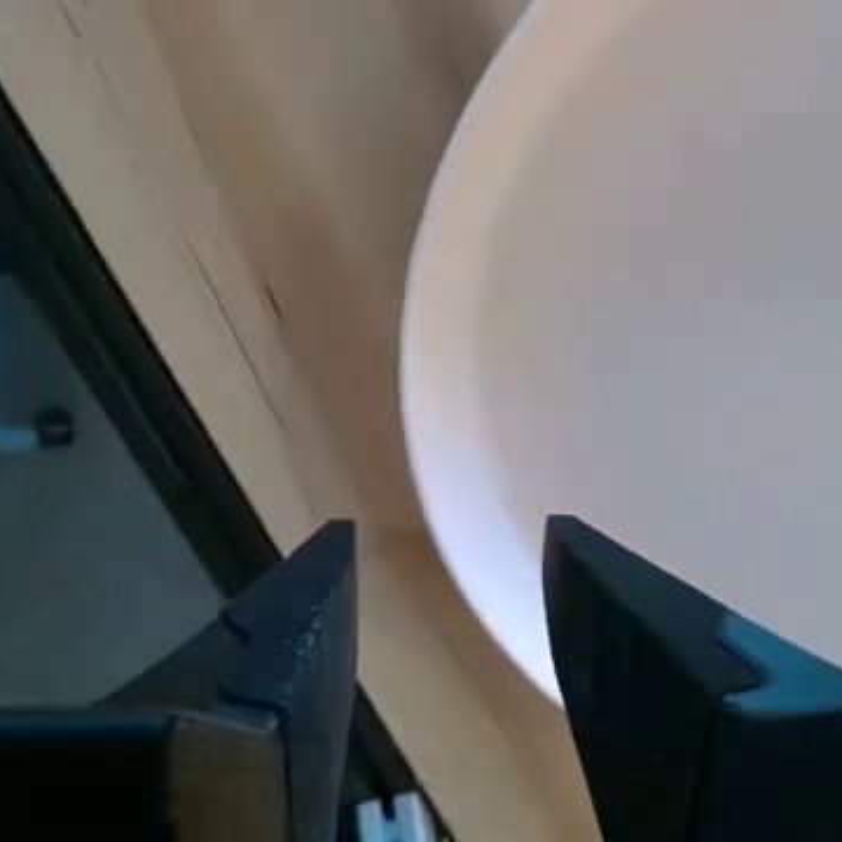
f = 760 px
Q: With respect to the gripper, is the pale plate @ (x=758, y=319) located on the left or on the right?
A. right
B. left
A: A
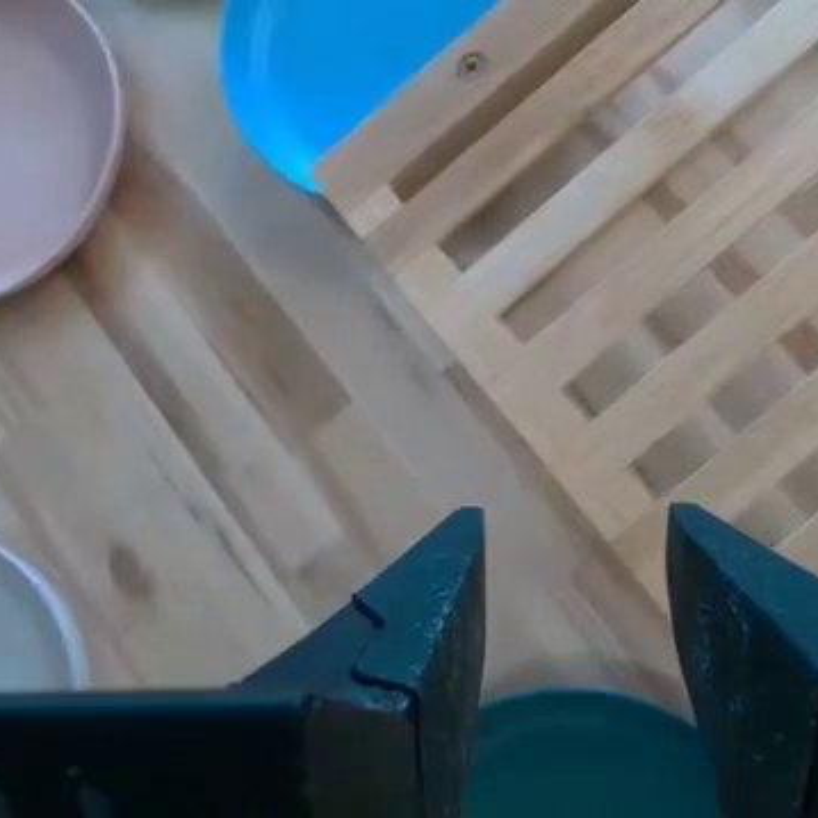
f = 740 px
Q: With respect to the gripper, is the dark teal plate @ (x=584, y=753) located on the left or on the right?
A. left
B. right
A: B
